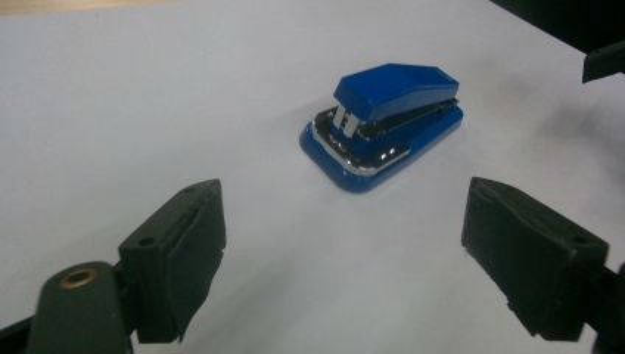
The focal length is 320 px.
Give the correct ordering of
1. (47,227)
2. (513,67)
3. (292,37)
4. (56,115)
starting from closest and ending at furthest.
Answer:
(47,227), (56,115), (292,37), (513,67)

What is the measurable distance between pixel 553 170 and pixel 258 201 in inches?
9.15

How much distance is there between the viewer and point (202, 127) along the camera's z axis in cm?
19.6

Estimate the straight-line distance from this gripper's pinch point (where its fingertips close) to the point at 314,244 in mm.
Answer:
57

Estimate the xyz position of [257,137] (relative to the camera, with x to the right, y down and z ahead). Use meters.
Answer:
(-0.035, -0.025, 0.201)

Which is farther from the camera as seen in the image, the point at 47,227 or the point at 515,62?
the point at 515,62

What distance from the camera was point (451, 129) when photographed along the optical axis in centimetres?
24.3

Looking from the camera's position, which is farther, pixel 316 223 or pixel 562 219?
pixel 316 223

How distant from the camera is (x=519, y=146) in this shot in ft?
0.85

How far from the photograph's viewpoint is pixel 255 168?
0.18 meters

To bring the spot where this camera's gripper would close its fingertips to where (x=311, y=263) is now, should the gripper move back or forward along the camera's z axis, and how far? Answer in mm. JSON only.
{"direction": "forward", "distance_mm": 43}

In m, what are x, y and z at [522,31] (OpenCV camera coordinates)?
(0.288, -0.200, 0.436)

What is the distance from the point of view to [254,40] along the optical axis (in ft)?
0.89

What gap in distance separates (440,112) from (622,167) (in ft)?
0.60

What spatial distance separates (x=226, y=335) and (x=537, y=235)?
0.12 m

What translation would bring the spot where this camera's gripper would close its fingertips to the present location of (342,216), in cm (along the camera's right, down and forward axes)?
(0.7, 1.4, 6.4)

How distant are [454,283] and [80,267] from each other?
0.16m

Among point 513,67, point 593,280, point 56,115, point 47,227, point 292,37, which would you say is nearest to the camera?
point 593,280

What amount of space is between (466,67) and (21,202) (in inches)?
14.41

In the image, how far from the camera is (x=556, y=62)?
394mm

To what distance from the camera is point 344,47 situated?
0.972 feet

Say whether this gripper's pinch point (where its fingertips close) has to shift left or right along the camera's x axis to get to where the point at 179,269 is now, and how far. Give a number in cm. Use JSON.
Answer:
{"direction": "left", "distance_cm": 3.9}

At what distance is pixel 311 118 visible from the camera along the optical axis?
22.3 cm

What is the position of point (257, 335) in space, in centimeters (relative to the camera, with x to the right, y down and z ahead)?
(-2.3, 6.5, 13.1)

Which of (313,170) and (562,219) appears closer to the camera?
(562,219)

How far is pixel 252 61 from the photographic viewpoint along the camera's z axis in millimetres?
250

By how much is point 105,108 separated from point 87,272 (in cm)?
16.0
